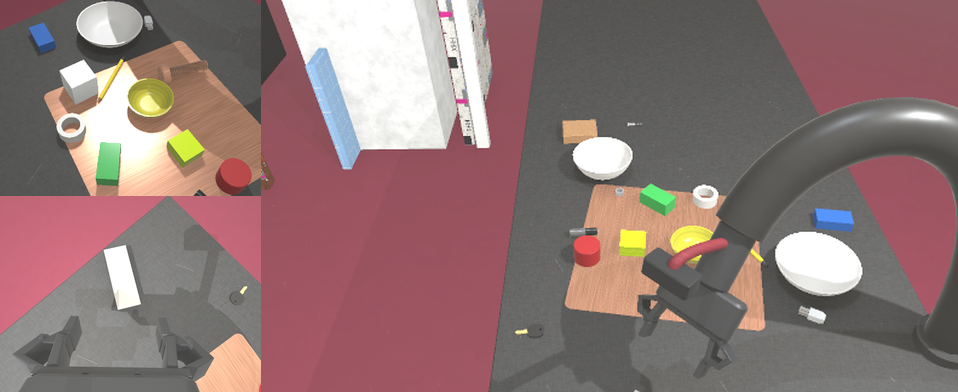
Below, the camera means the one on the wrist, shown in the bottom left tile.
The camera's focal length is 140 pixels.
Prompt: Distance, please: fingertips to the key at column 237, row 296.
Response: ~25.0 cm

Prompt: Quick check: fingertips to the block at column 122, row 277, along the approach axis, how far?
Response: ~11.3 cm

